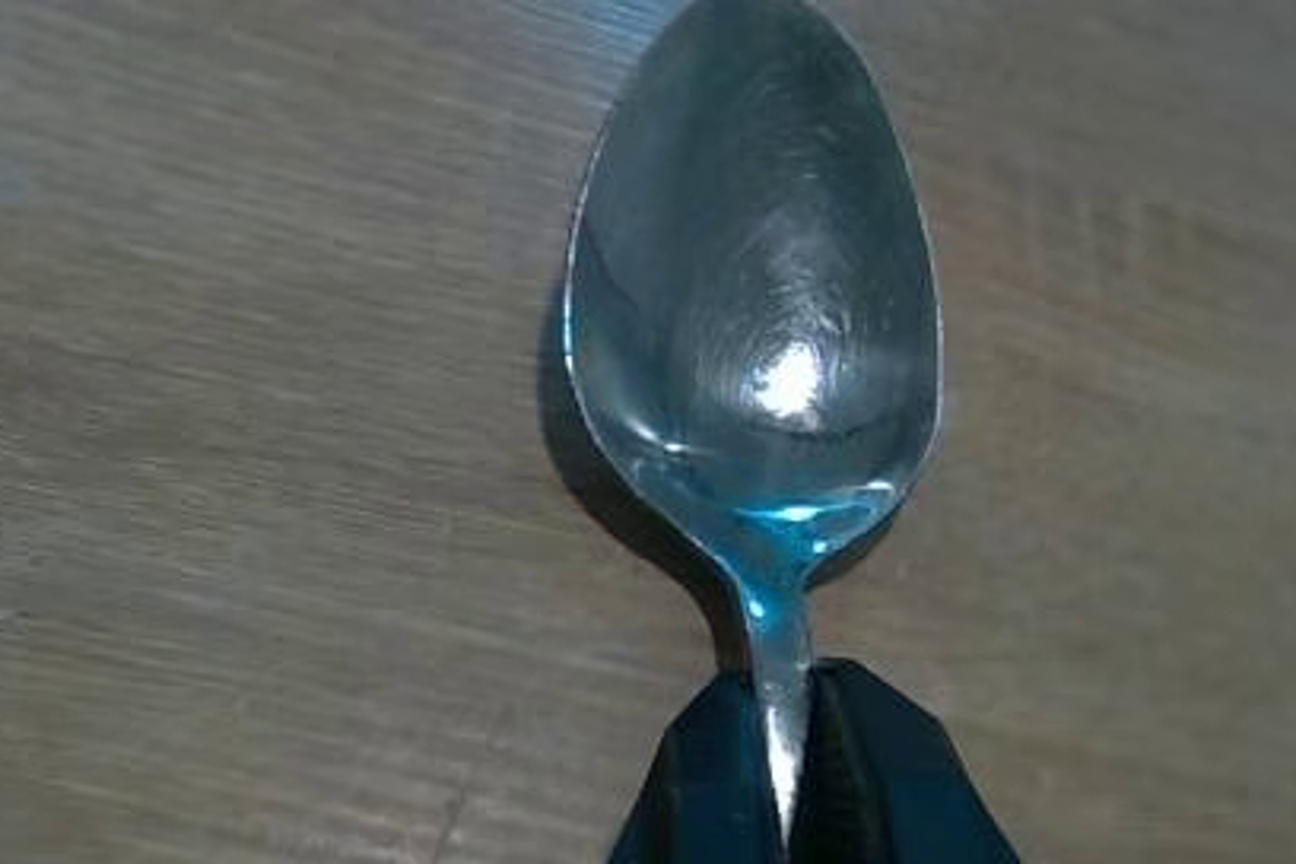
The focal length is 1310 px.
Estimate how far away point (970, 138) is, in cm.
15.2
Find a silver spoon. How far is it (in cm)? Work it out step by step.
Pixel: (760, 325)
Edges: (587, 424), (940, 331)
Size in pixels = sqrt((940 - 587)^2 + (424 - 331)^2) = 365 px
Physical size ≈ 3.4 cm
Depth = focal length * physical size / size in pixels = 1310 * 3.4 / 365 = 12.2 cm
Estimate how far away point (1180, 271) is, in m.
0.15
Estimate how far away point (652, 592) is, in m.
0.12
